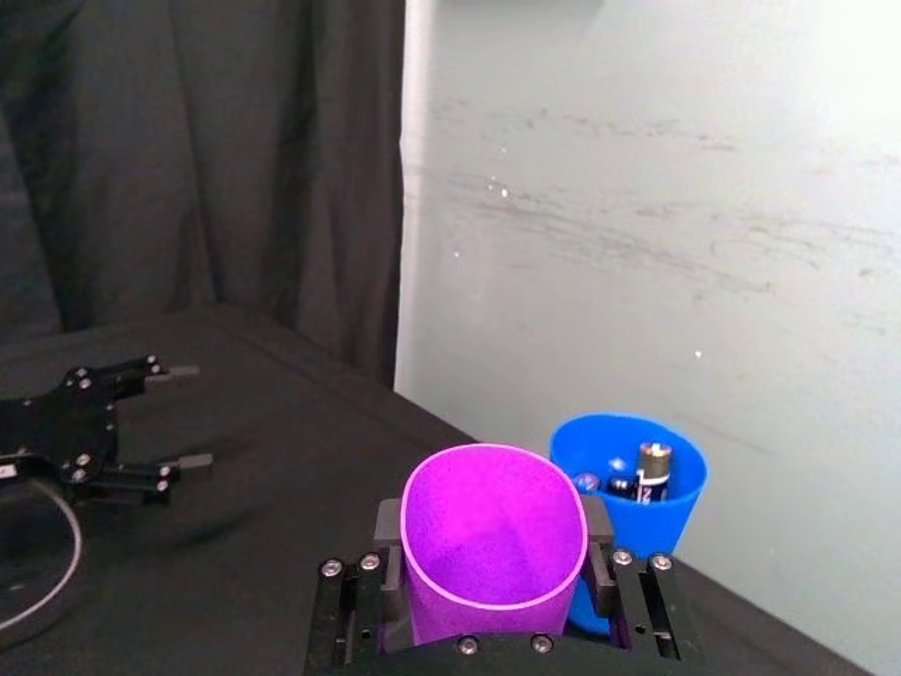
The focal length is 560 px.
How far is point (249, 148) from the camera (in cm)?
76.9
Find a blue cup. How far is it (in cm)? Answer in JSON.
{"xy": [599, 444], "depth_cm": 25.7}
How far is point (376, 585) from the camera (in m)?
0.133
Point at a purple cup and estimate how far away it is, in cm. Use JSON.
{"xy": [493, 517], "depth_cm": 16.9}
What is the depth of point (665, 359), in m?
0.703
